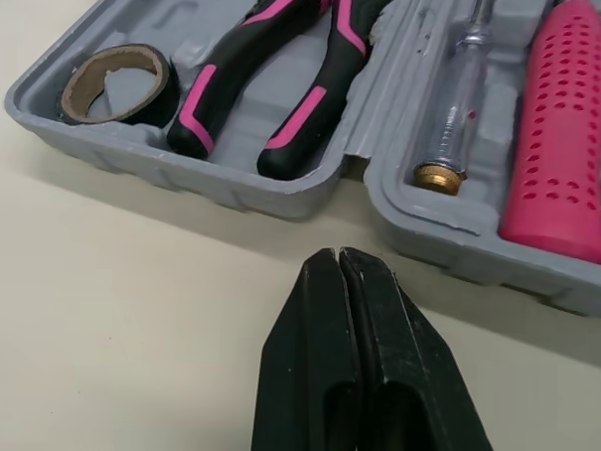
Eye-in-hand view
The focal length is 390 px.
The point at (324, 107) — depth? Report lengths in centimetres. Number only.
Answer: 11.6
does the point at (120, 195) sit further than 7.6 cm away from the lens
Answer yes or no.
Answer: Yes
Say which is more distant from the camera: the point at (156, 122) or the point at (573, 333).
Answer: point at (156, 122)
